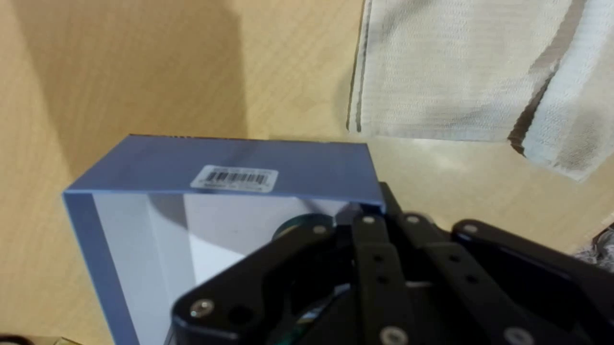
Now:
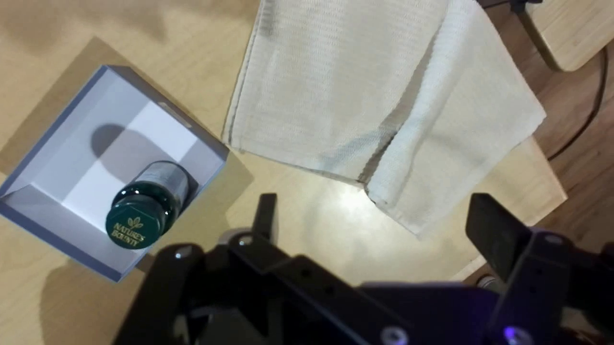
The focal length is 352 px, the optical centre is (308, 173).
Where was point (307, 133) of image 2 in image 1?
[443, 101]
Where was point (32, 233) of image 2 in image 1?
hidden
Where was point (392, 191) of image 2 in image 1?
[559, 148]
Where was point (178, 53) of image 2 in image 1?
[287, 48]
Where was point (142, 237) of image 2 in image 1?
hidden
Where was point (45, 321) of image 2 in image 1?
hidden
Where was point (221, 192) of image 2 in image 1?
hidden
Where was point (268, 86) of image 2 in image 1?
[393, 58]
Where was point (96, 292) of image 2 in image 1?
hidden
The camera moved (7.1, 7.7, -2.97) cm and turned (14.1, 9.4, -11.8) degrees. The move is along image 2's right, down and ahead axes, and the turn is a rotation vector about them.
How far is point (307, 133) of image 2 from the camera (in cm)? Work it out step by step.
In image 1: (443, 101)
Lens distortion: small
Corrected for the turn = (443, 101) rotated by (-14.1, -9.4, 11.8) degrees = (382, 211)
Shift in y = 211 - 133 = 78 px
Pixels from centre = 211 - 173 = 38 px
Depth = (focal length * move down - pixels from centre * move ahead) / shift = (352 * 7.7 - 38 * (-2.97)) / 78 = (2710.4 - (-112.86)) / 78 = 2823.26 / 78 = 36.2 cm
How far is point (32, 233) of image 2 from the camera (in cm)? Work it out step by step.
In image 1: hidden, so can't triangulate
Estimated depth ~ 31.6 cm
